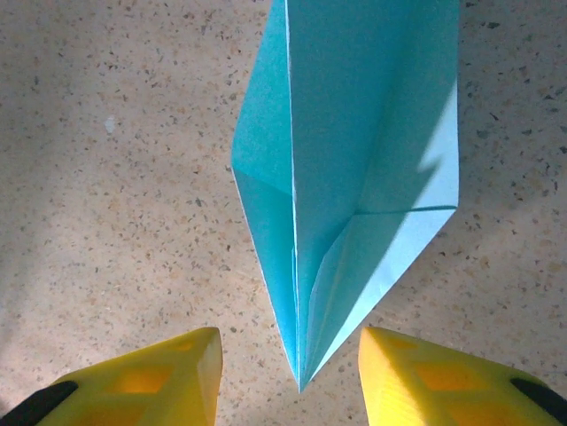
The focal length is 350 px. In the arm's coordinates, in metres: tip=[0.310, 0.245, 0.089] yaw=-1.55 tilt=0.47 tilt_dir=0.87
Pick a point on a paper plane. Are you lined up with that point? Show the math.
Paper plane: pixel (354, 177)
Going straight down, the gripper lands at: (338, 277)
Gap right in the picture ≈ 0.006 m
Gap up in the picture ≈ 0.042 m
Picture right, in the arm's axes = (cos(yaw), sin(yaw)) = (cos(-1.55), sin(-1.55)) = (0.021, -1.000)
Picture up, in the arm's axes = (-sin(yaw), cos(yaw)) = (1.000, 0.021)
Move = gap right × picture right + gap up × picture up = 0.006 × (0.021, -1.000) + 0.042 × (1.000, 0.021) = (0.042, -0.005) m
New position = tip + move = (0.310, 0.245) + (0.042, -0.005) = (0.352, 0.240) m
Distance to move = √(0.042² + (-0.005)²) = 0.042 m
Lined up (within 0.02 m)? 0.042 ≥ 0.02, so no
